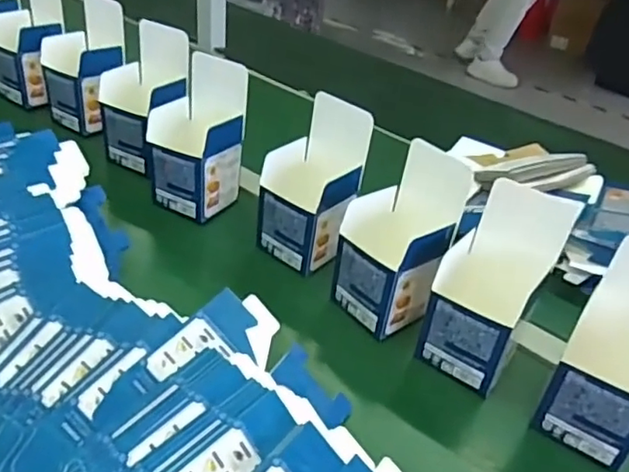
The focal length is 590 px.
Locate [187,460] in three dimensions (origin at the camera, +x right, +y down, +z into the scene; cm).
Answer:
(-8.4, 14.9, 39.0)

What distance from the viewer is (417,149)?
2.005 ft

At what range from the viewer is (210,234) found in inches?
30.03

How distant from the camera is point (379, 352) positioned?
0.630 metres

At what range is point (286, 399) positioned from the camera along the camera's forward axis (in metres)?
0.443

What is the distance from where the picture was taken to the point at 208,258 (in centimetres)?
76.4

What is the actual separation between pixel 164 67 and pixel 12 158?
0.908 ft

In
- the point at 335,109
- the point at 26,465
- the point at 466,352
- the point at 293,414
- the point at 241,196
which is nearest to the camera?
the point at 26,465

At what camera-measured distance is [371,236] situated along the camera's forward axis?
0.603 m

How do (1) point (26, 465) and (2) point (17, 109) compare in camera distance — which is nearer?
(1) point (26, 465)

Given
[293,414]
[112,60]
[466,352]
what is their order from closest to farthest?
[293,414] → [466,352] → [112,60]

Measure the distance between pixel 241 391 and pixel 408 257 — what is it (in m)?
0.215

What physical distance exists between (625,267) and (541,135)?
70.0 cm

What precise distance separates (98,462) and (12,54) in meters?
0.764

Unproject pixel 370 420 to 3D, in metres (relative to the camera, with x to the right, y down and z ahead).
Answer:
(0.061, 0.204, 0.652)

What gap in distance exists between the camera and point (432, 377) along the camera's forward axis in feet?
1.969

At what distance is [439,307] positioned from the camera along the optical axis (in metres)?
0.560

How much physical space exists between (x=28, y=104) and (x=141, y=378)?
0.680 m

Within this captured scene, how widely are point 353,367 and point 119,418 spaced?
301 millimetres

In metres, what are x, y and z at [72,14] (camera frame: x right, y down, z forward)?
(-0.402, -0.369, 0.981)

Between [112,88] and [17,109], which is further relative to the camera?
[17,109]

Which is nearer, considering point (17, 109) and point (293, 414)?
point (293, 414)

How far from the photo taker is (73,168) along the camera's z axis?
0.652 meters
